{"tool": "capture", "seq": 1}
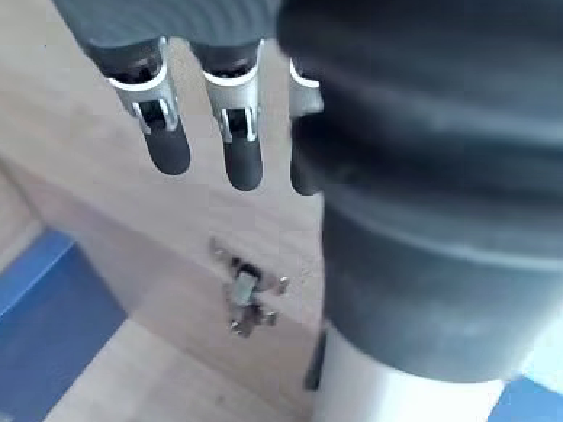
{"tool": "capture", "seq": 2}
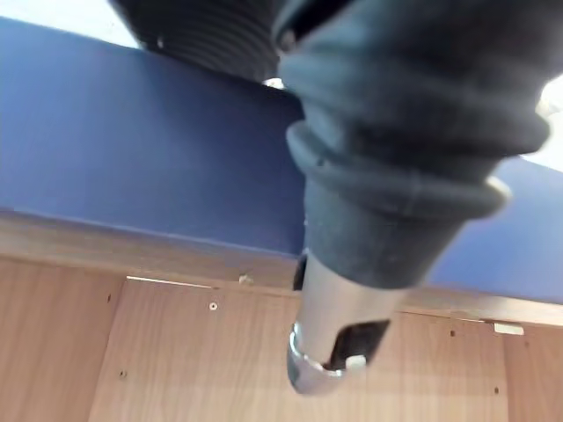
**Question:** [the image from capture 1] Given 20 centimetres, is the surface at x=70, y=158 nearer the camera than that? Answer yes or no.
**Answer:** no

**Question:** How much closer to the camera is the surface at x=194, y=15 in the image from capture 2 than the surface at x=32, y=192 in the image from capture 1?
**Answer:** 33.0 centimetres

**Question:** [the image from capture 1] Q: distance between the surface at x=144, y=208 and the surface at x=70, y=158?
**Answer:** approx. 6.4 centimetres

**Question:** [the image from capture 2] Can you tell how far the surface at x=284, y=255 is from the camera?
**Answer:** approx. 7.3 centimetres

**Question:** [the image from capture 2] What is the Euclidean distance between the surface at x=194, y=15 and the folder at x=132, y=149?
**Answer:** approx. 4.2 centimetres

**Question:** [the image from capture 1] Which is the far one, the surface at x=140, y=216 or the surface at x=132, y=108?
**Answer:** the surface at x=140, y=216

